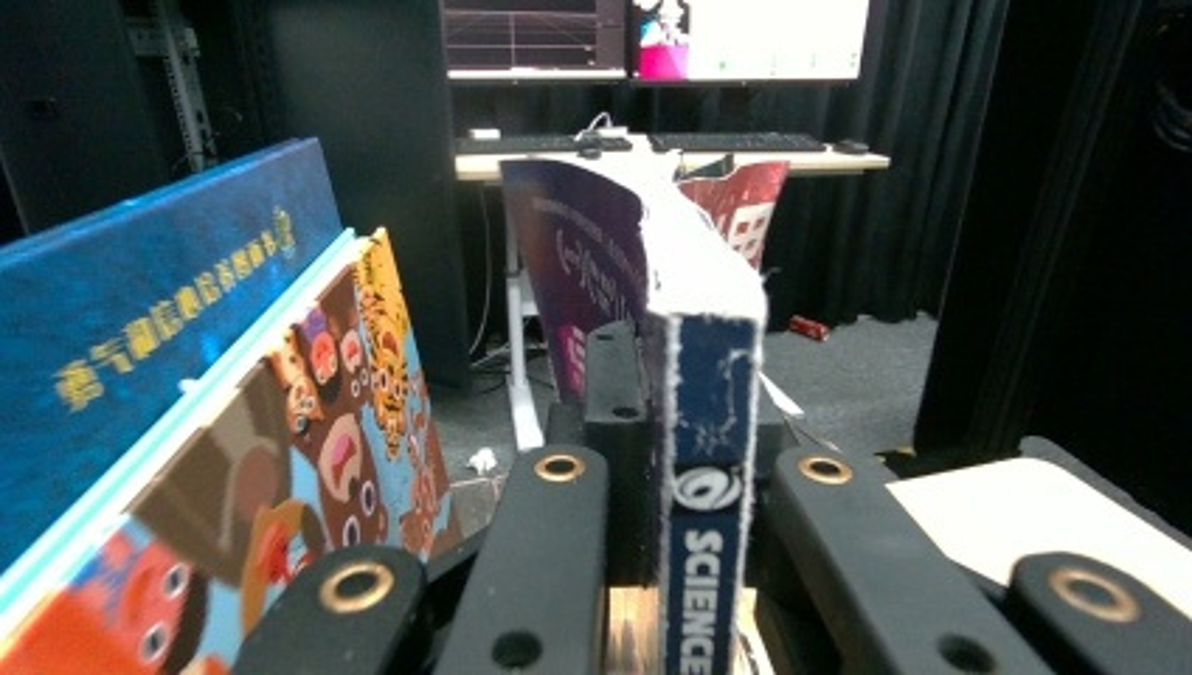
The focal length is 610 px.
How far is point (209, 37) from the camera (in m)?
1.48
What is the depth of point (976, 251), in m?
1.27
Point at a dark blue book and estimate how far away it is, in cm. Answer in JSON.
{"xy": [156, 367], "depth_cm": 12.2}
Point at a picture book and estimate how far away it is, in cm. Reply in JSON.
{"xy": [316, 465], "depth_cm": 16.2}
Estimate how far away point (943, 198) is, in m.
2.27
